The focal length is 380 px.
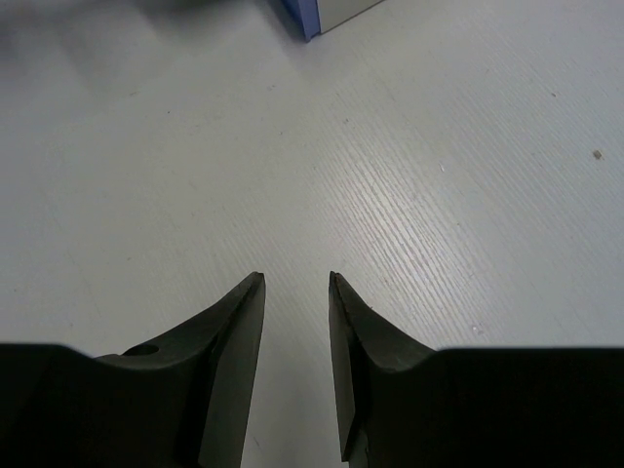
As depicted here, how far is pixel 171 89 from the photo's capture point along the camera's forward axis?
32.8cm

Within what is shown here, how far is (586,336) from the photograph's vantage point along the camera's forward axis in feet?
0.85

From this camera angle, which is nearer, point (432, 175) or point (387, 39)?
point (432, 175)

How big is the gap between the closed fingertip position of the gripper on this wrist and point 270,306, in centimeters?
14.5

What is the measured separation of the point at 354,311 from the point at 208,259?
0.714ft

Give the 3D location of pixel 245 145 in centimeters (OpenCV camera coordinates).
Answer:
(-5.5, -7.7, 31.1)

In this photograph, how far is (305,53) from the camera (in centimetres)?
31.8

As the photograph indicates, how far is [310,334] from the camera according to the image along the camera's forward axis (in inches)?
11.09

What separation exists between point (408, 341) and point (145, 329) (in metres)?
0.27

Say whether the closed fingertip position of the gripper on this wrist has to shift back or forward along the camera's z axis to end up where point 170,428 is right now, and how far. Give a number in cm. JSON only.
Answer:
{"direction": "back", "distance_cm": 9.1}

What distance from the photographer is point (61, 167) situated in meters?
0.33

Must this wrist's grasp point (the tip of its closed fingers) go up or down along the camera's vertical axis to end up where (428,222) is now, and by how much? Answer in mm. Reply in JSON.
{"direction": "up", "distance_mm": 29}

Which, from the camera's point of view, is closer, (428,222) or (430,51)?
(428,222)

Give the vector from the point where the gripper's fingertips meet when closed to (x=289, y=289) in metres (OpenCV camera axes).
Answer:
(-0.011, 0.021, 0.139)

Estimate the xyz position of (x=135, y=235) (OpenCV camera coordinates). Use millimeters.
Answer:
(-144, -4, 310)

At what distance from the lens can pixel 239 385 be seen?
102 mm

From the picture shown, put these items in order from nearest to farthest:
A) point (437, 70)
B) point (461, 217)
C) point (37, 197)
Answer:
point (461, 217) → point (437, 70) → point (37, 197)

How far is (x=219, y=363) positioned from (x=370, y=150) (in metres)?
0.25

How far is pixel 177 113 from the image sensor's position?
1.060 ft

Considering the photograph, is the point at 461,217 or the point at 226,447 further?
the point at 461,217

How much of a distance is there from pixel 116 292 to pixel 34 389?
0.998 ft

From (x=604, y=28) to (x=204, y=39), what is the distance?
323 millimetres

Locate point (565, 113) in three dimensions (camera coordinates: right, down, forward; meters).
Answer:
(0.192, -0.096, 0.286)

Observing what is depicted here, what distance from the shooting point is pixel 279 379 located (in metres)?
0.28

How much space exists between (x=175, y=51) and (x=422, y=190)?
0.804 feet

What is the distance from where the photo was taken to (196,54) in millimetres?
330

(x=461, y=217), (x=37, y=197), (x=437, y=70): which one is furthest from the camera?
(x=37, y=197)
